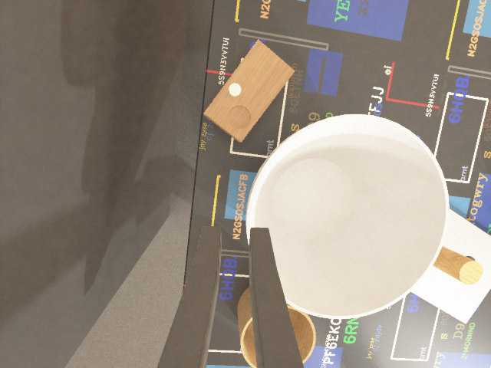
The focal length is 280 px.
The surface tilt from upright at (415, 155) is 7 deg.
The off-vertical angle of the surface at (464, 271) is 89 deg.
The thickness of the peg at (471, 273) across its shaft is 30 millimeters.
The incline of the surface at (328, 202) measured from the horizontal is 0 deg.
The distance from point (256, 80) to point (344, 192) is 182 millimeters.
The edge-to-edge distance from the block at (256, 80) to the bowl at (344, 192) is 42 millimeters.
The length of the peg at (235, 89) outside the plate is 7 millimeters.
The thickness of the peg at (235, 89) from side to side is 14 millimeters.
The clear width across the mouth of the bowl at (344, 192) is 192 millimeters.
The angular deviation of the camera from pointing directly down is 10 deg.
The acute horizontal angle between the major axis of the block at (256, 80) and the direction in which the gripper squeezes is 55 deg.
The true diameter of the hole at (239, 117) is 26 millimeters.
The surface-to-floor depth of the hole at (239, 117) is 4 millimeters.
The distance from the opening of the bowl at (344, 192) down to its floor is 105 millimeters.
